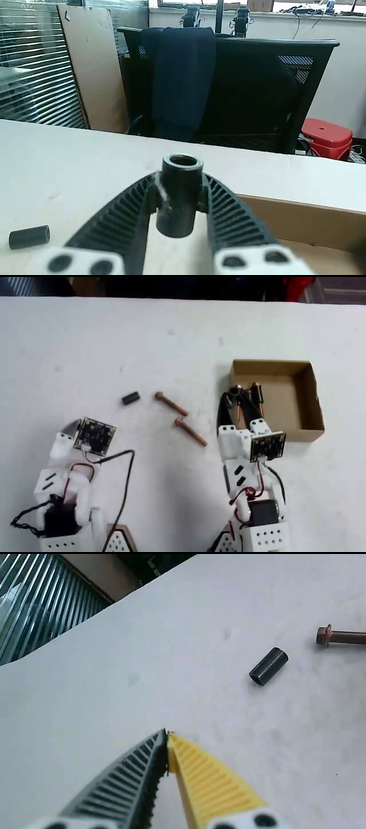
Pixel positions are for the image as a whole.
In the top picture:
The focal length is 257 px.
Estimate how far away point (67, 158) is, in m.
0.44
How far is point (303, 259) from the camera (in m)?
0.27
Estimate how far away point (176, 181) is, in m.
0.12
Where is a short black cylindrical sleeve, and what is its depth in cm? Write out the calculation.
Location: (180, 198)
Opposite edges: (159, 194), (200, 196)
Size in pixels = sqrt((200 - 159)^2 + (196 - 194)^2) = 41 px
Real size: about 2.0 cm
Distance = focal length * real size / size in pixels = 257 * 2.0 / 41 = 12.5 cm
